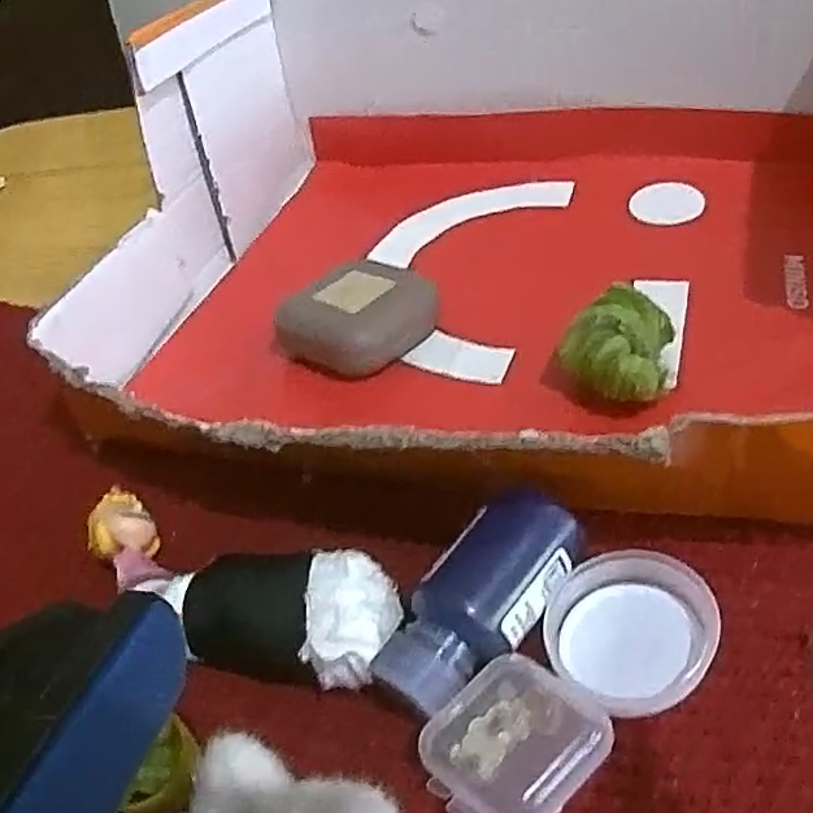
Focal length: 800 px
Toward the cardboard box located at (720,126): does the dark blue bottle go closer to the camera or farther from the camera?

Farther

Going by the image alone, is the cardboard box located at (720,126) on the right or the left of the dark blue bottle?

Right

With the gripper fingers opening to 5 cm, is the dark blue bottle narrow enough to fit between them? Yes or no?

Yes

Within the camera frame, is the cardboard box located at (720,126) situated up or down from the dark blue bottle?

Up

